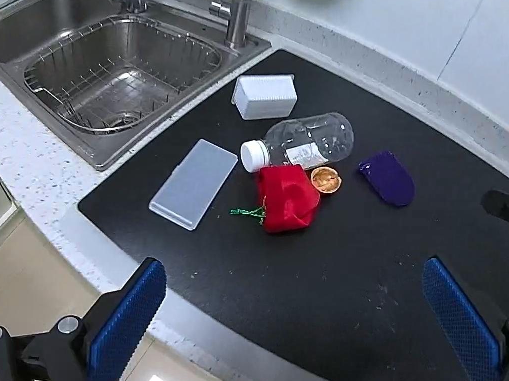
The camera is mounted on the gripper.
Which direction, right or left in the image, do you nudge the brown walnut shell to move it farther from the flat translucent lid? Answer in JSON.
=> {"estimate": "right"}
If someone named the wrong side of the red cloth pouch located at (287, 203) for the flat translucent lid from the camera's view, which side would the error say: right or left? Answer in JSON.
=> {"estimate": "right"}
